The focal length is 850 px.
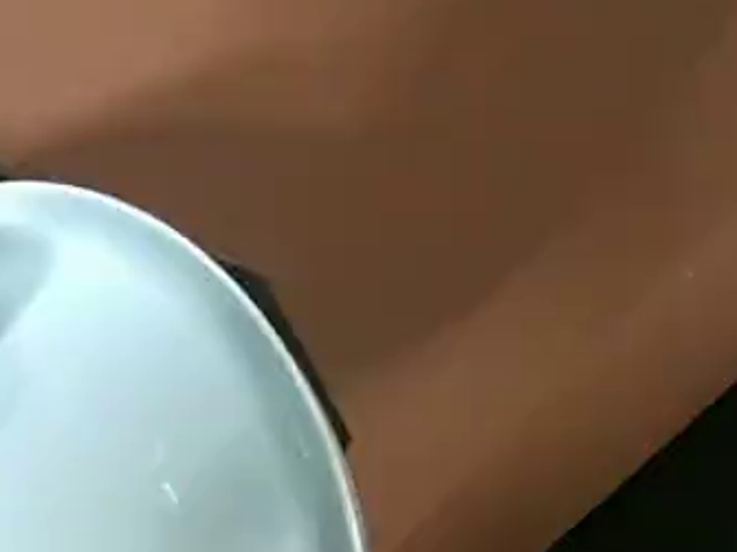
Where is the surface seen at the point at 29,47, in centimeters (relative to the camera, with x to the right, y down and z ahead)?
(-8.4, -5.7, 22.0)

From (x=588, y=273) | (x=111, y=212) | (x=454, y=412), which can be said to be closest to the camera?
(x=111, y=212)

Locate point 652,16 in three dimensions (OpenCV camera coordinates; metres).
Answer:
(0.102, -0.093, 0.306)

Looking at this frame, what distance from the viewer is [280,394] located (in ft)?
0.53

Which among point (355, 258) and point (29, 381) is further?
point (355, 258)

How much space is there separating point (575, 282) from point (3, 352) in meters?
0.28

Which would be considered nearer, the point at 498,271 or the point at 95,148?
the point at 95,148

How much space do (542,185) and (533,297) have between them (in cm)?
6.9

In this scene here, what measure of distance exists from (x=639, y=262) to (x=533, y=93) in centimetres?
14.1

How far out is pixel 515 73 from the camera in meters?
0.30

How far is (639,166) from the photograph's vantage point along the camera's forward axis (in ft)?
1.18

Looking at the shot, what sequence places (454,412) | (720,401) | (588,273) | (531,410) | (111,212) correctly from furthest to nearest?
(720,401)
(531,410)
(454,412)
(588,273)
(111,212)

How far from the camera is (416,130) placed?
0.963ft

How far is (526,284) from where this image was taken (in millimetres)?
381

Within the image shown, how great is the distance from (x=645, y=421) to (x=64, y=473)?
444mm

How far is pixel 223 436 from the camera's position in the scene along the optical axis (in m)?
0.17

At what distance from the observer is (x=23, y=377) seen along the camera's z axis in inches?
6.92

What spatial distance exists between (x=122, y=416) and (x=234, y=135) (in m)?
0.12

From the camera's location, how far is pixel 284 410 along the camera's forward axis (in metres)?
0.16

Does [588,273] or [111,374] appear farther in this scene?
[588,273]

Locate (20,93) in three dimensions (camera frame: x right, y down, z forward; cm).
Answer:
(-8.9, -4.7, 22.7)

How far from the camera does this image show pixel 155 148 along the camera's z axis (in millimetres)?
255

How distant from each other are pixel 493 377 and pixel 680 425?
0.731ft
